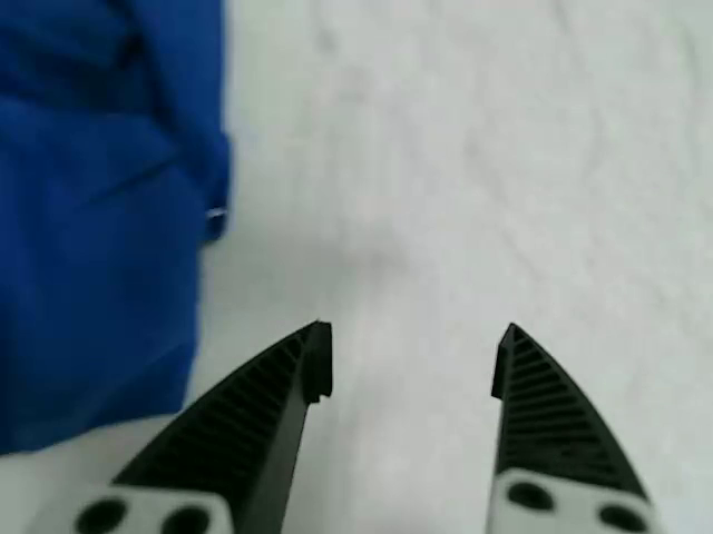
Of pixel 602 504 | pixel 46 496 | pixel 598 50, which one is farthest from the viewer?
pixel 46 496

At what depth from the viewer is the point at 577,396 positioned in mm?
100

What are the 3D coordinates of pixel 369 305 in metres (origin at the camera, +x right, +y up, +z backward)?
(0.005, -0.013, -0.177)

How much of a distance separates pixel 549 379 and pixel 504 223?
2.85 inches

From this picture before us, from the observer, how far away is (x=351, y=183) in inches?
6.94

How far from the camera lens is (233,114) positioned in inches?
7.18

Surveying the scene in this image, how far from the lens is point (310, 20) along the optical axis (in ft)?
0.57

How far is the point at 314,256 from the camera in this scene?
0.18 m

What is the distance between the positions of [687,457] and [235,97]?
0.637 ft

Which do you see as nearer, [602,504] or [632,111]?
[602,504]

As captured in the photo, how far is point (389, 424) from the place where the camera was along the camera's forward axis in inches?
7.00

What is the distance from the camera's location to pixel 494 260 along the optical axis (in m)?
0.17

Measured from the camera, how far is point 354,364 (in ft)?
0.59

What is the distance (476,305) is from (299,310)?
63 millimetres

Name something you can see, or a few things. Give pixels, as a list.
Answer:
- blue shirt (101, 223)

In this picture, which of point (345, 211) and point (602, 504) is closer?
point (602, 504)

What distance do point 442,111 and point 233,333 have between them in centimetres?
10.9

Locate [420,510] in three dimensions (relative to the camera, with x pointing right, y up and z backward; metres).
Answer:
(0.023, -0.085, -0.177)
